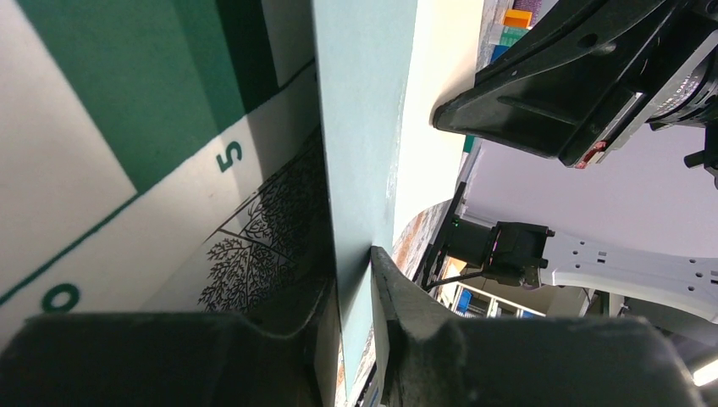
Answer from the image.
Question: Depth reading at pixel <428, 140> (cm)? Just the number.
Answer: 20.9

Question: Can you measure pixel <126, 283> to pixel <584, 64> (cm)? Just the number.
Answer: 21.6

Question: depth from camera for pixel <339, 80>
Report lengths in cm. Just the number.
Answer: 8.5

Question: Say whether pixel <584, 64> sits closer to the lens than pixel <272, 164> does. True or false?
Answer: false

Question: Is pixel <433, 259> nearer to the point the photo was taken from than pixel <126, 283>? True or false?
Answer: false

